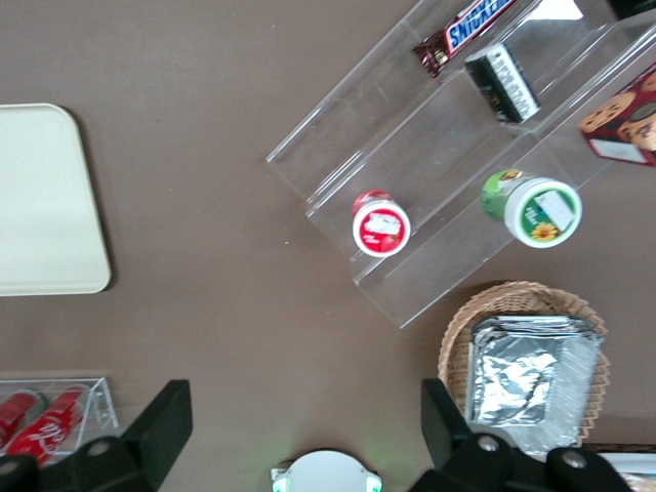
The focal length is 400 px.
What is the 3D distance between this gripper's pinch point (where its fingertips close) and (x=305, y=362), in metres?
0.49

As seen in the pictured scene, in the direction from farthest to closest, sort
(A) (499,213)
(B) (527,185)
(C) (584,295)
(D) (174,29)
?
1. (C) (584,295)
2. (D) (174,29)
3. (A) (499,213)
4. (B) (527,185)

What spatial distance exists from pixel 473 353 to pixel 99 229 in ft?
1.80

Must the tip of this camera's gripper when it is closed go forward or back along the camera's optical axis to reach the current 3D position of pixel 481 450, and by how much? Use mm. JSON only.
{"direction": "back", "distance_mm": 62}

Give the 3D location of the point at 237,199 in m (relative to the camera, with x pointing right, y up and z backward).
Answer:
(-0.132, 0.065, -0.547)

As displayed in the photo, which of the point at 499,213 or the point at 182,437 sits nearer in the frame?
the point at 182,437

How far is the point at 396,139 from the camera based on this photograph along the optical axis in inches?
20.48

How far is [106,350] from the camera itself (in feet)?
2.04

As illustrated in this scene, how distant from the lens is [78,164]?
53.1cm

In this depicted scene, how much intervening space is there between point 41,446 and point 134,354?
158 millimetres

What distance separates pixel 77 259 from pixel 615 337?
0.82 meters

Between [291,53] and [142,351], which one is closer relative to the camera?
[291,53]

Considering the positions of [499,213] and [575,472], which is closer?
[575,472]

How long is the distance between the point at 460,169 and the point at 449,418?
0.47 metres

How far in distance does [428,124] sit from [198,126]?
0.30 metres

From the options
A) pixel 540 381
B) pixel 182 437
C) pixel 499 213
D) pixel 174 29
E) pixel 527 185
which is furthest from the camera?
pixel 540 381

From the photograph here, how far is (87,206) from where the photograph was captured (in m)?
0.55

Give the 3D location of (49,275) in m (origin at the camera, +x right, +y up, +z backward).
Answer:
(-0.421, -0.043, -0.582)

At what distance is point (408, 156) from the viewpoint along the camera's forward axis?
0.53 meters

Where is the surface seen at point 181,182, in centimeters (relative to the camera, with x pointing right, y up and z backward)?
(-20.7, 8.7, -54.1)

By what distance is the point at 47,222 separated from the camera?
557mm

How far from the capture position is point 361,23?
1.571 feet

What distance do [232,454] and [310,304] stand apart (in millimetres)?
323

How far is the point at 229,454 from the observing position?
68.5cm

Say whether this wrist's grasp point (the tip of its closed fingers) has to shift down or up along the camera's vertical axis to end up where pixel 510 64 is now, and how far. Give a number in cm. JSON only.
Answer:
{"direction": "up", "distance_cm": 22.3}

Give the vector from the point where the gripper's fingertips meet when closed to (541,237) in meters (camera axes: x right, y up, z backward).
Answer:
(0.181, 0.061, -0.166)

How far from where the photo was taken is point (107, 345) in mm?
620
